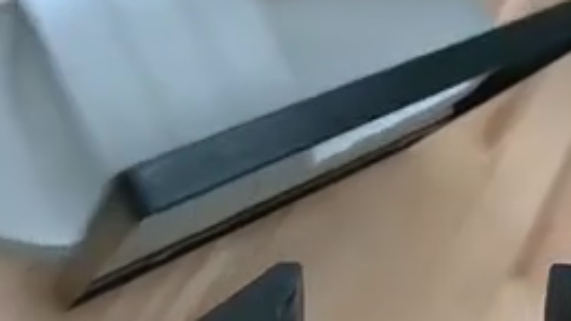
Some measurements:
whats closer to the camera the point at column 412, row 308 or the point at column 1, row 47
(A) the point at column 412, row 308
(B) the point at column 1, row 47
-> B
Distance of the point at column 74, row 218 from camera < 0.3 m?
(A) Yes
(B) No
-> A
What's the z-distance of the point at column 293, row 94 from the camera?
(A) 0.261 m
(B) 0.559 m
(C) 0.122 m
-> A
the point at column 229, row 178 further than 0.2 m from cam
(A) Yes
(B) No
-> B
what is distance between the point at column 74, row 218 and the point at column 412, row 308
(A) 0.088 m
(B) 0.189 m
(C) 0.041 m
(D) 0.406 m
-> B
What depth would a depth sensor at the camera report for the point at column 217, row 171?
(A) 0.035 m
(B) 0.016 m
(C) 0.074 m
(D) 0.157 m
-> D
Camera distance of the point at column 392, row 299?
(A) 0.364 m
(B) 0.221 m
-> A
